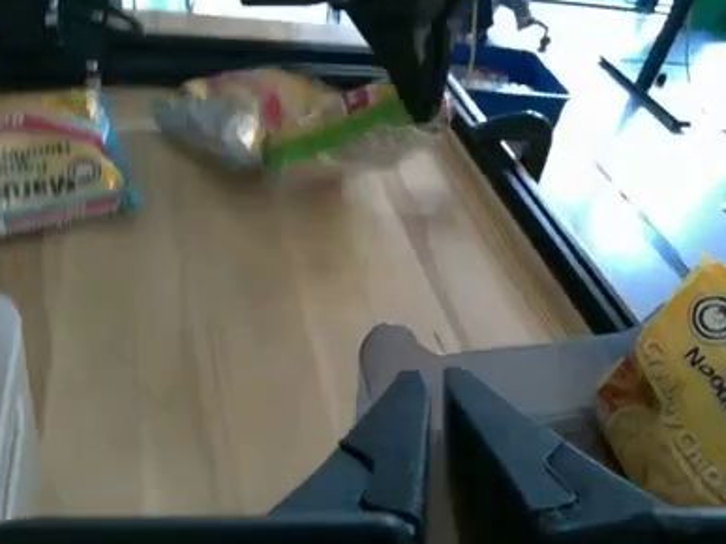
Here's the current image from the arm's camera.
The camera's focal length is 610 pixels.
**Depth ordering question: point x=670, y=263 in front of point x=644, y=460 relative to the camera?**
no

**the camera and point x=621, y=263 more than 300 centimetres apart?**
no

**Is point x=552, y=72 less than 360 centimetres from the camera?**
yes

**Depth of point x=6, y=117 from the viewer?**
The depth of point x=6, y=117 is 39 centimetres.

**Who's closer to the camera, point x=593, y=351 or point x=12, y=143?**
Point x=593, y=351 and point x=12, y=143 differ in depth, and the closer of them is point x=593, y=351.

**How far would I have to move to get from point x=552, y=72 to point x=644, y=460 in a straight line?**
The straight-line distance between point x=552, y=72 and point x=644, y=460 is 245 centimetres.

